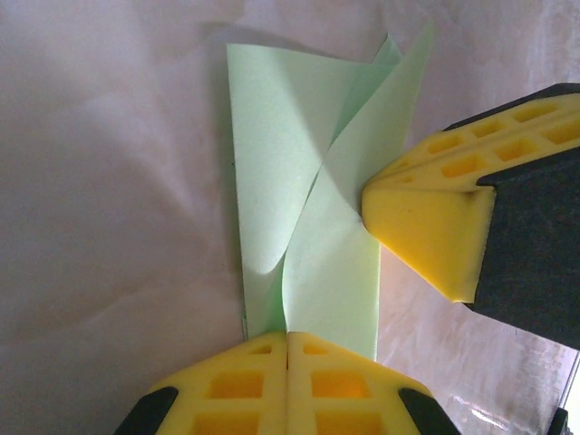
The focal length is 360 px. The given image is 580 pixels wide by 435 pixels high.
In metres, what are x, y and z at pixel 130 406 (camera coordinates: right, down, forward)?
(-0.030, 0.037, 0.070)

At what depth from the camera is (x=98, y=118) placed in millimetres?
61

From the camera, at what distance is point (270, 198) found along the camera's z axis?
0.088m

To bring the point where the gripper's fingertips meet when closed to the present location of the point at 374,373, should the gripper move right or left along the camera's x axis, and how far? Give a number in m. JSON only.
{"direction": "right", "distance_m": 0.017}

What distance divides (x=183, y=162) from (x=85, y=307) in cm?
3.2

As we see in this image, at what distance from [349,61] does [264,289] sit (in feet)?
0.226

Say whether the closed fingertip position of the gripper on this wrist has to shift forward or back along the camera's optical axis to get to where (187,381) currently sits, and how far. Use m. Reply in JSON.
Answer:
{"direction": "back", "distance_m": 0.028}

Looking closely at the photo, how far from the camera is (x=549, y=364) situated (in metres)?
0.367

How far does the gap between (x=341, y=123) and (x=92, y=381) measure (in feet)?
0.283

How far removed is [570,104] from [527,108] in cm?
1.1

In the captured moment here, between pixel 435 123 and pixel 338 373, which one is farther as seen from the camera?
pixel 435 123

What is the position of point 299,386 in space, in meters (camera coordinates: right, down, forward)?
(0.003, 0.030, 0.064)

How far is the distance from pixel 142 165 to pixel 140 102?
11 mm

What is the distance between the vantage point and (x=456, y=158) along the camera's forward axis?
0.097 m

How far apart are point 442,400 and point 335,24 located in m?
0.180

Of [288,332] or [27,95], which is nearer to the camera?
[27,95]

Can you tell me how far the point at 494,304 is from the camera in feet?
0.295

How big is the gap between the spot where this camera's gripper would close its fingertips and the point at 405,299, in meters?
0.068

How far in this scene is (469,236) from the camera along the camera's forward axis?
0.275 feet

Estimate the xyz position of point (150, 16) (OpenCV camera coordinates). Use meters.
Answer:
(-0.024, -0.037, 0.065)

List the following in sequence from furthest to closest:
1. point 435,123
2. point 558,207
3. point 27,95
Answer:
point 435,123 → point 558,207 → point 27,95

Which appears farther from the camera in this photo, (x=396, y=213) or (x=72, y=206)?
(x=396, y=213)

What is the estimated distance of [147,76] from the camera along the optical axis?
0.215 ft

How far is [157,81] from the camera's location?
0.219 ft

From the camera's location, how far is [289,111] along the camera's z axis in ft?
0.294

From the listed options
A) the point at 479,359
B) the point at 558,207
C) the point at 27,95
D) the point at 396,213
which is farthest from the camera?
the point at 479,359

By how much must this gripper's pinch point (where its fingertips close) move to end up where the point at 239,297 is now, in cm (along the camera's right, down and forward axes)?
(-1.1, -1.6, -0.8)
